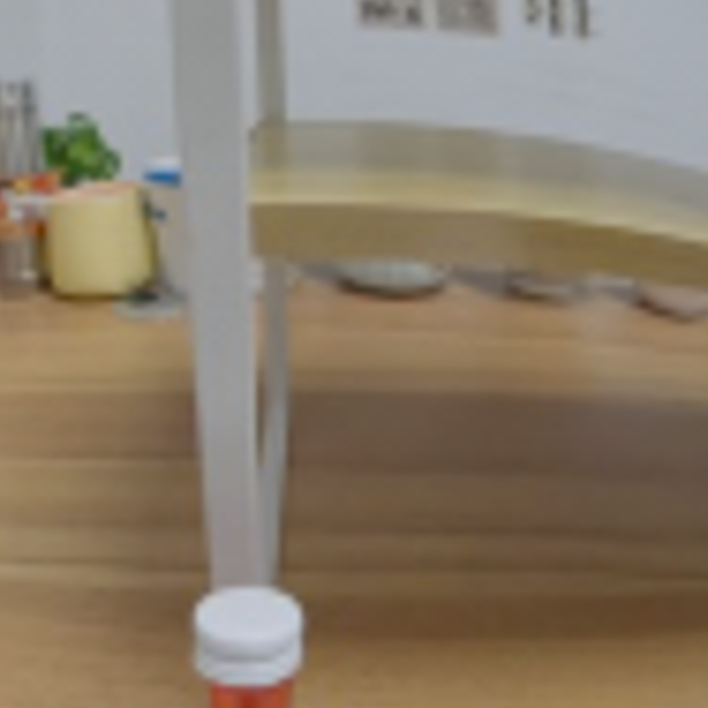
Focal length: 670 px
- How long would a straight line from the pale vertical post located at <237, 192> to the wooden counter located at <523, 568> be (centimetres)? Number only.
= 20.8
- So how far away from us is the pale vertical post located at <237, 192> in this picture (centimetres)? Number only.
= 11.1
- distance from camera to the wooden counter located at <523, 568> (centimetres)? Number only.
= 25.8
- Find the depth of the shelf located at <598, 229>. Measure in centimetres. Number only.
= 11.9
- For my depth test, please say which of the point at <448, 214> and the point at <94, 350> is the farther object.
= point at <94, 350>
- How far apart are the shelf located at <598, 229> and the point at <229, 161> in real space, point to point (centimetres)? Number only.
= 6.9
